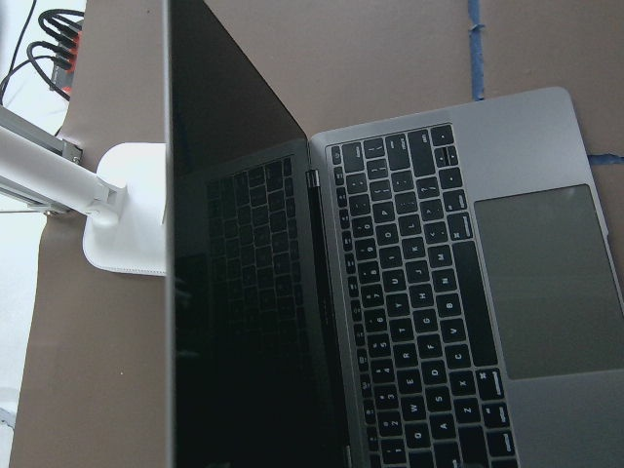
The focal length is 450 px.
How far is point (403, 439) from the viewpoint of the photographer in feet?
1.093

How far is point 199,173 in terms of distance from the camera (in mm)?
178

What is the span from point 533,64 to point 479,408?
0.919 feet

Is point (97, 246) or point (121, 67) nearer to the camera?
point (97, 246)

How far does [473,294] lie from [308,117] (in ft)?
0.682

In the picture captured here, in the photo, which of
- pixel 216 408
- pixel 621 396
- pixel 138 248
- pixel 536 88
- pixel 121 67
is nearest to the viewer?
pixel 216 408

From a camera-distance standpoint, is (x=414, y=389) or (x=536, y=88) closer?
(x=414, y=389)

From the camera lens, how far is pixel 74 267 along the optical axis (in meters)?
0.427

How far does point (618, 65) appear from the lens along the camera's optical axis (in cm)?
36.4

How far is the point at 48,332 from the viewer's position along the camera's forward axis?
417 millimetres

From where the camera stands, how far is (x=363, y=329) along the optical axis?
0.355m

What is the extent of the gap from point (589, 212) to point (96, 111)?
458mm

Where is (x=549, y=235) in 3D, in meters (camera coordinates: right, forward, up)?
(0.179, 0.342, 0.001)

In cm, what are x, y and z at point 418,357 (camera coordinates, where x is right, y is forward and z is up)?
(8.0, 34.2, -9.1)

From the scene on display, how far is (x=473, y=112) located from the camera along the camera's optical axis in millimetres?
375

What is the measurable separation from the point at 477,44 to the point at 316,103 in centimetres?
14.8

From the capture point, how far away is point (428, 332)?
1.129 ft

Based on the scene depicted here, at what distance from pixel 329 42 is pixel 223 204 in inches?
11.27

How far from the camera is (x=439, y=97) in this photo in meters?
0.389

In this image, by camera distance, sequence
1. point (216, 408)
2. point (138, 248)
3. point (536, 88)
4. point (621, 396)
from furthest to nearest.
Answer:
point (138, 248), point (536, 88), point (621, 396), point (216, 408)

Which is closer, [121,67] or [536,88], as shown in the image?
[536,88]

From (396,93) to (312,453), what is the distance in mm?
296

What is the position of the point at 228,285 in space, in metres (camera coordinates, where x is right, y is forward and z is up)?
(-0.036, 0.193, -0.021)
